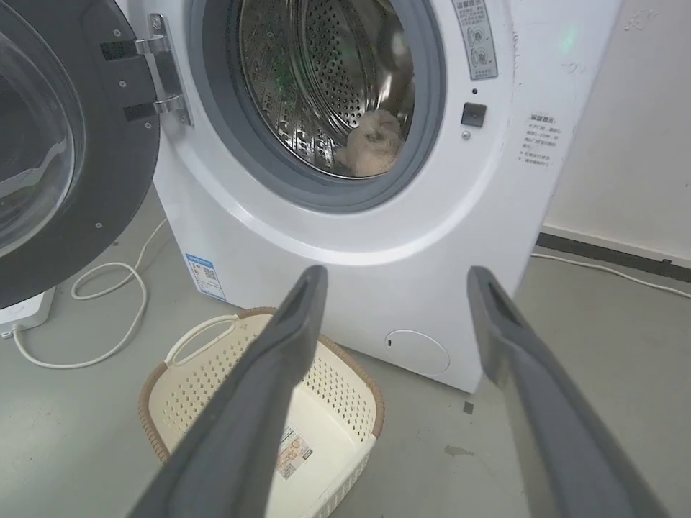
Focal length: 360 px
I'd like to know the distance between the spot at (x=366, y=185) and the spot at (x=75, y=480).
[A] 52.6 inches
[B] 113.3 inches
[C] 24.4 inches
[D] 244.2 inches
C
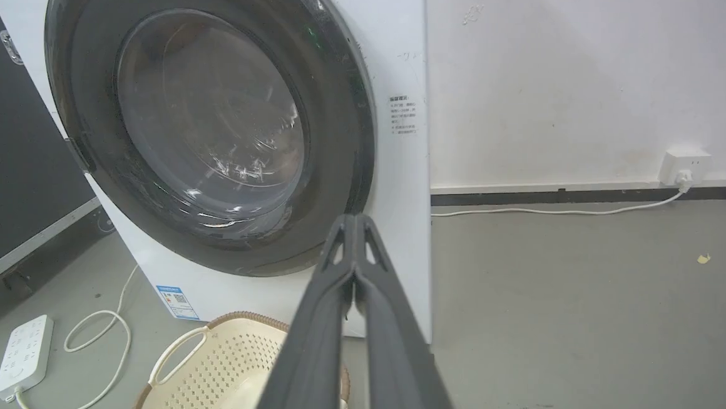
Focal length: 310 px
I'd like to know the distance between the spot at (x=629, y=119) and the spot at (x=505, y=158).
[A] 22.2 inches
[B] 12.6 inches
B
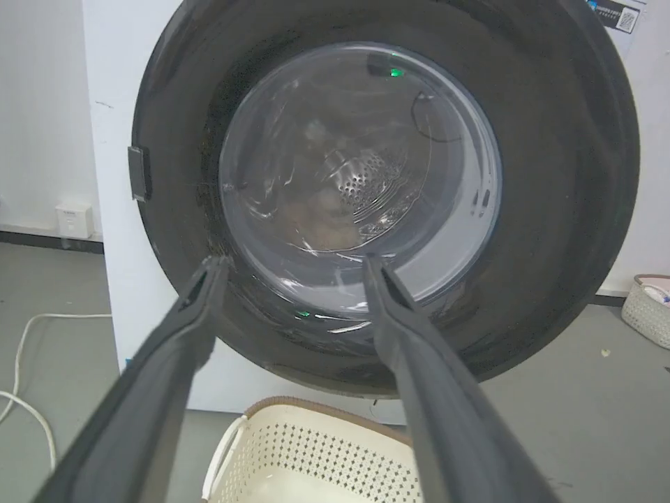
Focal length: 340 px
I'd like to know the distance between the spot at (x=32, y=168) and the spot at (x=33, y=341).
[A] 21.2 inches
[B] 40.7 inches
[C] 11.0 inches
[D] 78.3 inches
A
